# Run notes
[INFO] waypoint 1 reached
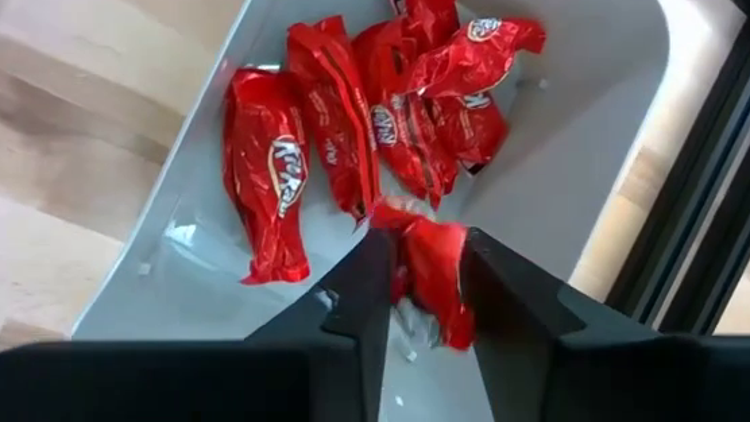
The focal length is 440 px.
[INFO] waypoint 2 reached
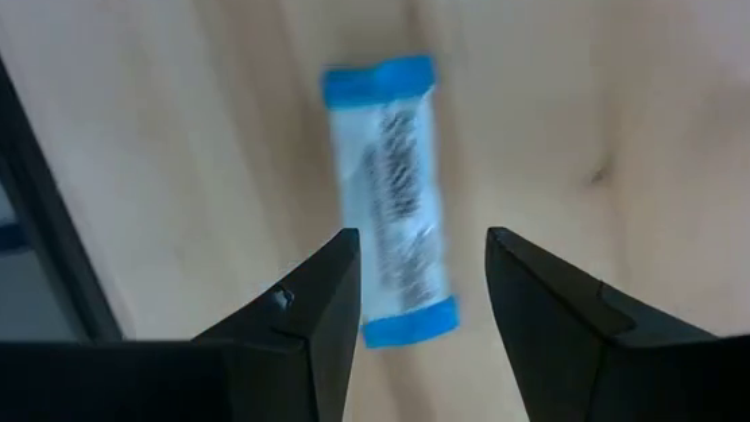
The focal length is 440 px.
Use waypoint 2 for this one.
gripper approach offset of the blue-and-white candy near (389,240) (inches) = 0.9
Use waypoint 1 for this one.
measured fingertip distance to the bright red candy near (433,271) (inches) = 0.4
